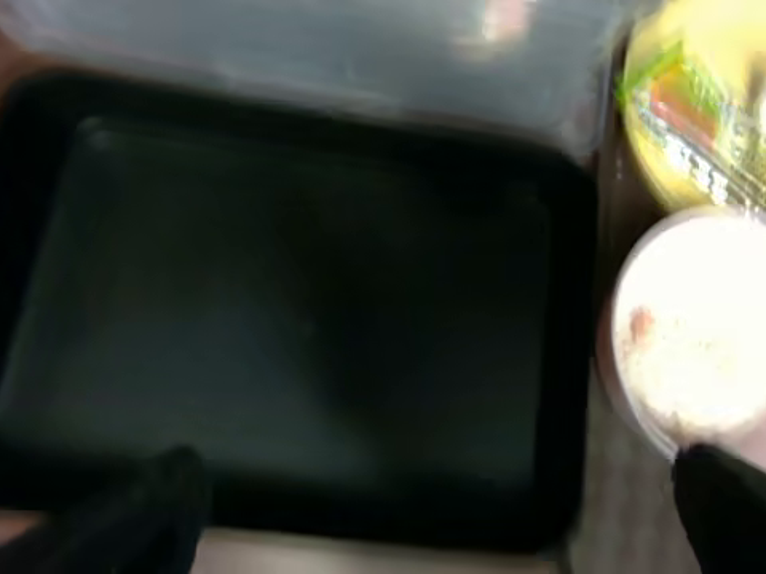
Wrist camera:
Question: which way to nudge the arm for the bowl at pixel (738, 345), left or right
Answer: Right

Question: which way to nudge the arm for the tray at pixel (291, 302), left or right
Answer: Left

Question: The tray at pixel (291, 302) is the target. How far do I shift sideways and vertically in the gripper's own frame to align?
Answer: Left: 2.8 inches; down: 1.8 inches

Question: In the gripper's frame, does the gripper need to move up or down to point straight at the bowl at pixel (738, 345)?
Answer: Down

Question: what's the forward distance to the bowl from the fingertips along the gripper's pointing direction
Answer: ~6.4 inches

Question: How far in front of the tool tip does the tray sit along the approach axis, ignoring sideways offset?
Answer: ~6.1 inches

